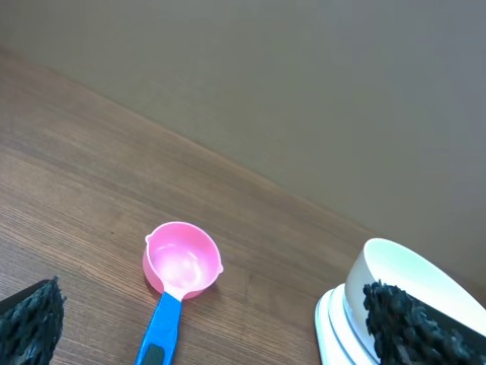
Distance-wise, which is closer to the fingertips: the pink scoop at pixel [182, 260] or the white bowl at pixel [389, 264]? -> The pink scoop.
